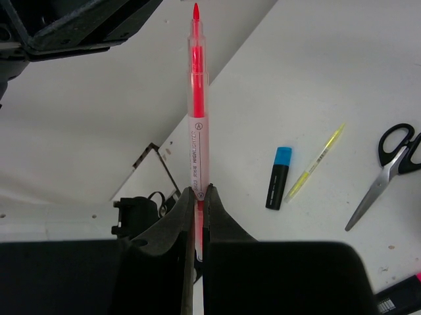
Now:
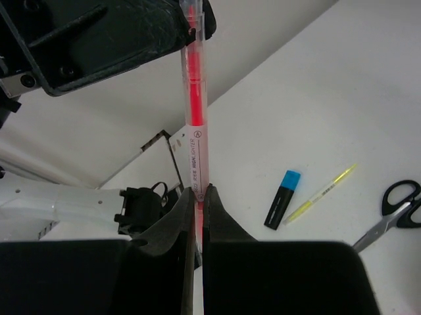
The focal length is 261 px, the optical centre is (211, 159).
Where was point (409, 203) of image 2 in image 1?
[405, 146]
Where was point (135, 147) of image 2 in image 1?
[127, 166]
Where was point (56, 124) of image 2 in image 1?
[42, 156]
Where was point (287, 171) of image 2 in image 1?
[278, 148]
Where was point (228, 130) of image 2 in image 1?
[213, 126]
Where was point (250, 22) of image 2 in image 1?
[214, 19]
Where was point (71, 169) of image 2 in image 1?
[66, 201]
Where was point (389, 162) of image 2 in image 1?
[376, 113]
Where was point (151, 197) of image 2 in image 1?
[147, 204]
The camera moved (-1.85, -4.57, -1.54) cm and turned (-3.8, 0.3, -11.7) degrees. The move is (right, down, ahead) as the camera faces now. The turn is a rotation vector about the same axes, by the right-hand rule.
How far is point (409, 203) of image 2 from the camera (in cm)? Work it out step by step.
In image 1: (405, 146)
Lens distortion: small
With the camera's turn undone = (405, 146) rotated by (3.8, -0.3, 11.7) degrees = (403, 168)
Parallax in y = 168 - 203 = -35 px
Pixels from centre = 168 - 159 = 9 px
Depth = (focal length * move down - pixels from centre * move ahead) / parallax = (261 * (-4.57) - 9 * (-1.54)) / (-35) = (-1192.77 - (-13.86)) / (-35) = -1178.91 / (-35) = 33.7 cm
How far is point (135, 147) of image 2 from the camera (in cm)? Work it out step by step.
In image 1: (127, 166)
Lens distortion: small
With the camera's turn undone = (127, 166) rotated by (3.8, -0.3, 11.7) degrees = (127, 131)
Parallax in y = 131 - 147 = -16 px
Pixels from centre = 131 - 159 = -28 px
Depth = (focal length * move down - pixels from centre * move ahead) / parallax = (261 * (-4.57) - (-28) * (-1.54)) / (-16) = (-1192.77 - 43.12) / (-16) = -1235.89 / (-16) = 77.2 cm
